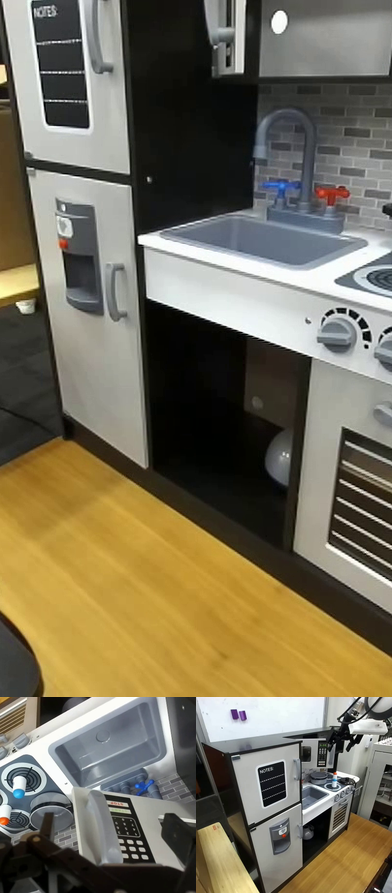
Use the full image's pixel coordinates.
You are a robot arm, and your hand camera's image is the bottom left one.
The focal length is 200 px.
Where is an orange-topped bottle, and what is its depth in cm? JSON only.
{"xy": [4, 813], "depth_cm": 58.2}
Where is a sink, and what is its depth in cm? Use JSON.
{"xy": [107, 740], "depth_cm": 54.6}
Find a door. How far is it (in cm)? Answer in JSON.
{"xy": [159, 811], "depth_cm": 30.2}
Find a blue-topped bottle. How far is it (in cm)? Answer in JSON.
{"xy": [19, 785], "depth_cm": 50.6}
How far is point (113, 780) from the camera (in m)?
0.548
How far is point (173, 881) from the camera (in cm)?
8.6
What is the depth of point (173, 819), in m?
0.145
